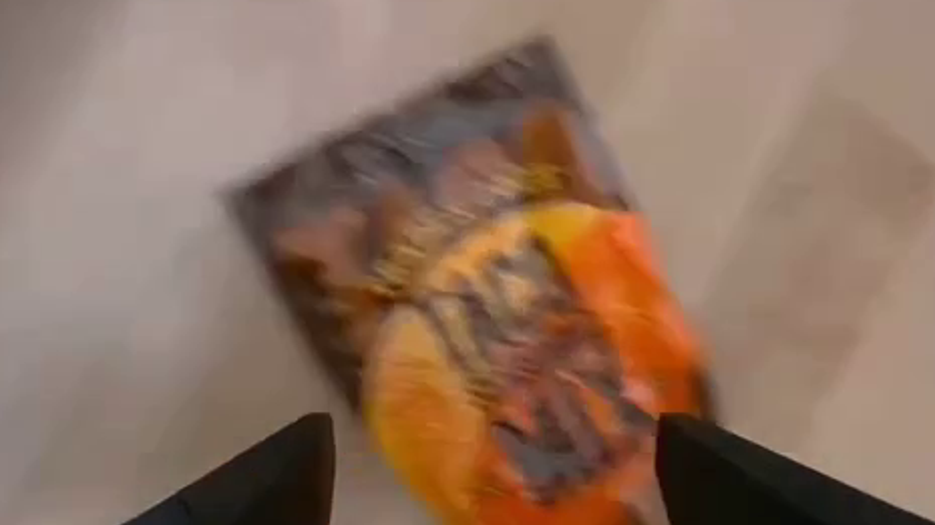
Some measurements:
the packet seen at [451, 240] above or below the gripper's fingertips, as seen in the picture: above
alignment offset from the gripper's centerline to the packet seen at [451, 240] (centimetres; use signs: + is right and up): [-1, 3]
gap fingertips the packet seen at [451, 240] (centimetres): 5
